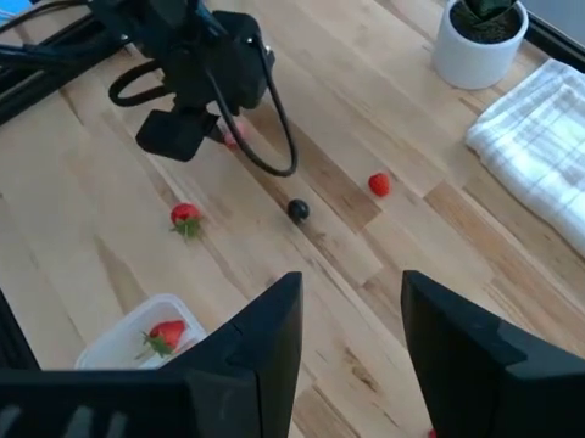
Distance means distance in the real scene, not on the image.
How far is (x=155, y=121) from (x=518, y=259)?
0.412 m

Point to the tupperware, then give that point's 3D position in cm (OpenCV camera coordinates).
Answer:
(117, 348), at (-17.8, 13.3, 41.6)

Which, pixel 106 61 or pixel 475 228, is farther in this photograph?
pixel 106 61

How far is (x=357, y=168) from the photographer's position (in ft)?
1.597

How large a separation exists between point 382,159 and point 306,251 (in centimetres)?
14.8

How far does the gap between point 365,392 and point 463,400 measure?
35.8 cm

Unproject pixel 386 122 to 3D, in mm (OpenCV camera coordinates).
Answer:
(122, -125, 505)

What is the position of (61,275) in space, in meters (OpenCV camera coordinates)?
(-0.276, 0.068, 0.493)

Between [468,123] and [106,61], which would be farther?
[106,61]

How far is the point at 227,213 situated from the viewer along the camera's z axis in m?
0.490

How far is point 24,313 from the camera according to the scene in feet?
1.578

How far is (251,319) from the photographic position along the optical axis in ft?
0.249

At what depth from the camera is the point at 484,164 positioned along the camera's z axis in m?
0.458

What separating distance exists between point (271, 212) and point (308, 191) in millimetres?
52

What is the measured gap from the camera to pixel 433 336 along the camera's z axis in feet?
0.269

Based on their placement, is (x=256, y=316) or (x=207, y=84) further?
(x=207, y=84)

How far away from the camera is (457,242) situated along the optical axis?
435mm

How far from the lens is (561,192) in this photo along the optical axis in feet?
1.343
